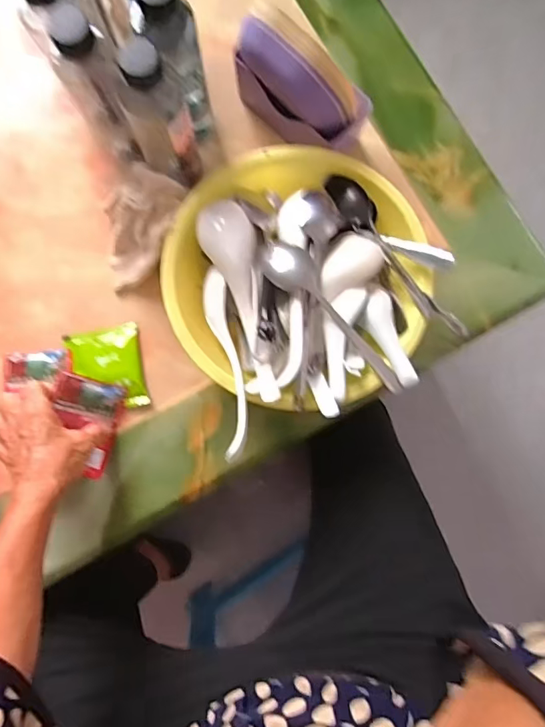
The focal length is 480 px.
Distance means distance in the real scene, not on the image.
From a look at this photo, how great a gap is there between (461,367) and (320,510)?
25.58 inches

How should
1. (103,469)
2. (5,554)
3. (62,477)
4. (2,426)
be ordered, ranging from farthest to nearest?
(103,469) > (2,426) > (62,477) > (5,554)

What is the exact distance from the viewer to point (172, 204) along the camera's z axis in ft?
1.589

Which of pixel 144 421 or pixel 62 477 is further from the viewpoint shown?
pixel 144 421

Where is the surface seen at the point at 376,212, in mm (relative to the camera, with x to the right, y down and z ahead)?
(104, -152, 480)

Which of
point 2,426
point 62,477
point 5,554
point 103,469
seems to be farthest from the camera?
point 103,469

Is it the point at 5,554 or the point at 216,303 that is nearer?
the point at 5,554

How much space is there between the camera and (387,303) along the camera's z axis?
1.524 feet

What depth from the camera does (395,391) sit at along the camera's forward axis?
17.28 inches

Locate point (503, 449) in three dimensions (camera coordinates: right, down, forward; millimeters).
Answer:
(519, 193, 1073)

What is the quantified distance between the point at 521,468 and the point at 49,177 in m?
1.083

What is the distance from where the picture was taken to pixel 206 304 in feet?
1.539

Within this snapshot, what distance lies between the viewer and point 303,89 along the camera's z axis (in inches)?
17.34

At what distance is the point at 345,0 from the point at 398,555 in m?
0.614

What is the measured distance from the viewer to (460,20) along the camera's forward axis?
1.100m

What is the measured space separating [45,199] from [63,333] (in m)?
0.156

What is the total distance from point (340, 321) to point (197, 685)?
35.2 cm

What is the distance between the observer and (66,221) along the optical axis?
1.748 ft

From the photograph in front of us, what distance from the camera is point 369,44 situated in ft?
1.819

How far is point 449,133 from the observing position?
54.5 cm

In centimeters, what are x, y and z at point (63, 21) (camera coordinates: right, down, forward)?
(-15.9, -25.9, 36.2)

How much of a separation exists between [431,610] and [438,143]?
1.587 ft
